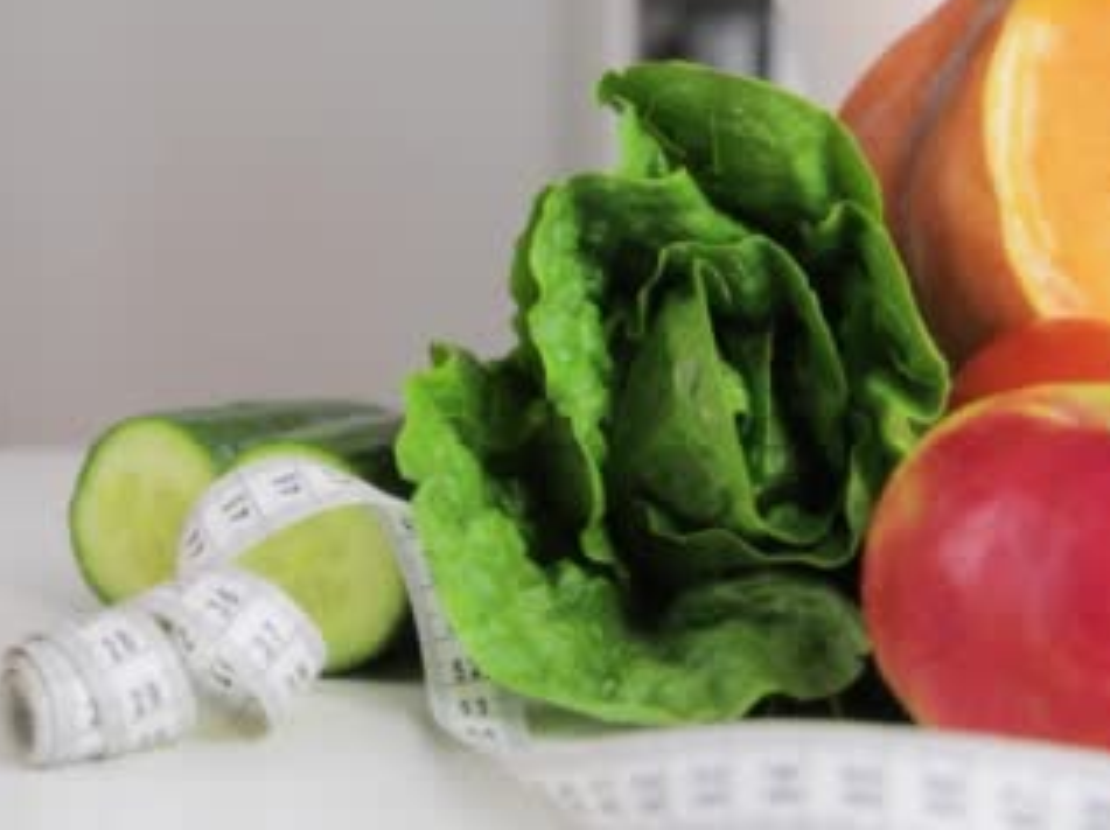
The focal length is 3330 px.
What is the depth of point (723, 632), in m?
0.624
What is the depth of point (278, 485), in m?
0.685
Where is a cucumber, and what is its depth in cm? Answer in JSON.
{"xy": [295, 558], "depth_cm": 68.3}
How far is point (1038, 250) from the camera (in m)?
0.691
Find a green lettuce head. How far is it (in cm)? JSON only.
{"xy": [681, 415], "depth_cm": 62.8}
